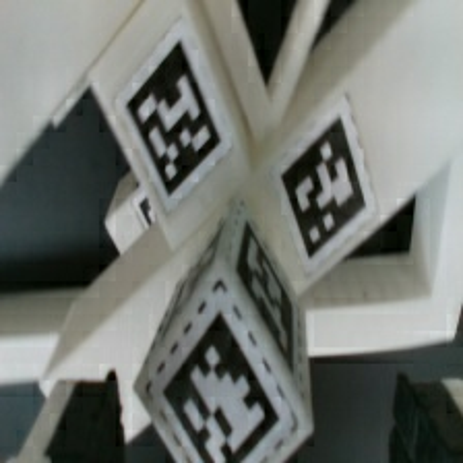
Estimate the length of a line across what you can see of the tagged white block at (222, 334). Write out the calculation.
Real size ≈ 3.9 cm
Edge pixels: (155, 341), (301, 328)
Size in the image = √((301 − 155)² + (341 − 328)²) = 147 px
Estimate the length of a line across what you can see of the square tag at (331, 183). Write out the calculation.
Real size ≈ 2.6 cm
Edge pixels: (282, 198), (367, 173)
Size in the image = √((367 − 282)² + (198 − 173)²) = 89 px
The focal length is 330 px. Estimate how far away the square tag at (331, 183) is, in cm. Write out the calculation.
Distance from the camera = focal length × real size ÷ size in the image = 330 × 2.6 ÷ 89 = 9.6 cm
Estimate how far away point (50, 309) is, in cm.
21.8
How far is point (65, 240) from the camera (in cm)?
21.9
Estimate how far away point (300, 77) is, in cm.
11.2
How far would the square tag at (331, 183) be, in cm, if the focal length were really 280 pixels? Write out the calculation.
Distance from the camera = focal length × real size ÷ size in the image = 280 × 2.6 ÷ 89 = 8.2 cm
